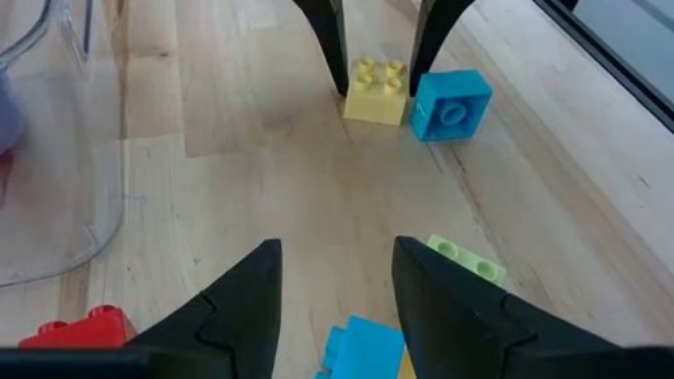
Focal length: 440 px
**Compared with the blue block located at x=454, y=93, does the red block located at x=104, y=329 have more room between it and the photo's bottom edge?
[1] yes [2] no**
[2]

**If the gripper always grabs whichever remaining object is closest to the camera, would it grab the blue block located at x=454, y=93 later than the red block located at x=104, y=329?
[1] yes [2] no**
[1]

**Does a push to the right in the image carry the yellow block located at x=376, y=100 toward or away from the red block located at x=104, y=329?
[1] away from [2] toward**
[1]

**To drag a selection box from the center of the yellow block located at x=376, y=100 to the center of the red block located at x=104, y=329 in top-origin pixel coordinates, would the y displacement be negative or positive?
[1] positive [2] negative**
[1]

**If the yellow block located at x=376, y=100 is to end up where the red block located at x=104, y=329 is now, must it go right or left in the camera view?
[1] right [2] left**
[2]

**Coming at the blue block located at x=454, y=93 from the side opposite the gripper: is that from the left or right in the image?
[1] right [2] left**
[1]

